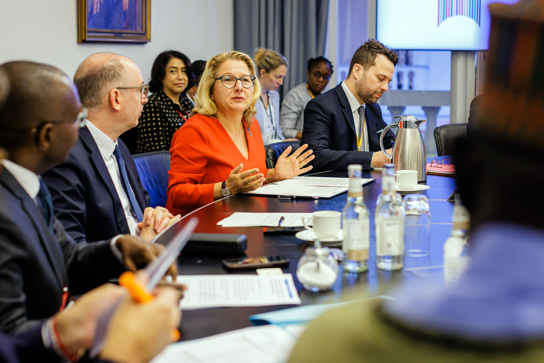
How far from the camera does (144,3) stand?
157 inches

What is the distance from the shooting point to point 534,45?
0.40 metres

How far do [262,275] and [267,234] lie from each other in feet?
1.04

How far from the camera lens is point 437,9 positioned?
4.46 m

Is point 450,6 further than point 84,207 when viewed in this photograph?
Yes

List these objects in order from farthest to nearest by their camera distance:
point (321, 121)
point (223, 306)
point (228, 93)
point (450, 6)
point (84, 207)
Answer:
point (450, 6) → point (321, 121) → point (228, 93) → point (84, 207) → point (223, 306)

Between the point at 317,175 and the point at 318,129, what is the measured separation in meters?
0.47

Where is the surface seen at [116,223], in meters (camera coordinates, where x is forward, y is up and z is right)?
(1.80, -0.15, -0.57)

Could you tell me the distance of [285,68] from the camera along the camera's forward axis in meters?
4.83

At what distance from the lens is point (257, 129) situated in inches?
104

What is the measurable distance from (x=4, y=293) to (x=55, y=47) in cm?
280

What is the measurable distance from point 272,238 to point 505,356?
102 centimetres

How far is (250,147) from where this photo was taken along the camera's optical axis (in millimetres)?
2479

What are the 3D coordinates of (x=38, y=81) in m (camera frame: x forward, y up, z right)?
(1.03, 0.21, -0.49)

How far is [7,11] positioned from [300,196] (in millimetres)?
2223

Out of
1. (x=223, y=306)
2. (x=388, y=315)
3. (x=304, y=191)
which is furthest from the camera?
(x=304, y=191)

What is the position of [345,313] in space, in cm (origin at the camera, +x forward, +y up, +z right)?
(44, -12, 7)

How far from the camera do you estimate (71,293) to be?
1.35 metres

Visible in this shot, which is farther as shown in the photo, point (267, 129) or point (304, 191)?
point (267, 129)

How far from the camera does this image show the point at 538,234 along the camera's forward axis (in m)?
0.40

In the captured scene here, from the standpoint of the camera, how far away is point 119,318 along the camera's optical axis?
1.91ft

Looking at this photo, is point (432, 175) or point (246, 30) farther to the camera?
point (246, 30)

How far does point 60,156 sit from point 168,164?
56.2 inches
